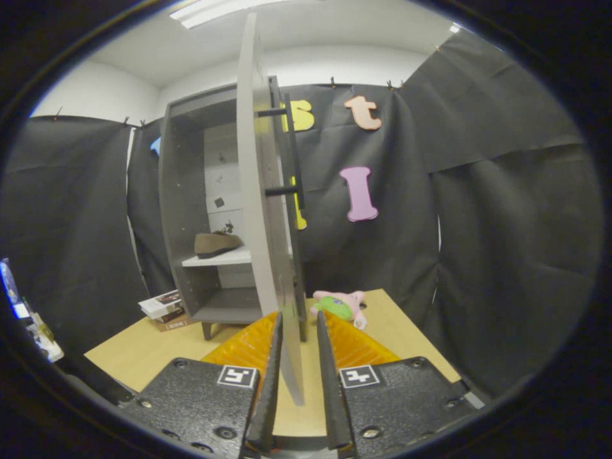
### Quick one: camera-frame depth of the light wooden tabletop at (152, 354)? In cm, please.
around 45.3 centimeters

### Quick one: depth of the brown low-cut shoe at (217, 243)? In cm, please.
around 63.6 centimeters

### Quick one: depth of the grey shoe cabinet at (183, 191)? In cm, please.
around 64.1 centimeters

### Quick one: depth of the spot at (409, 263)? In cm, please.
around 107.6 centimeters

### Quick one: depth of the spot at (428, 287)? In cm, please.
around 107.1 centimeters

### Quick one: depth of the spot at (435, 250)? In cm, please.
around 103.3 centimeters

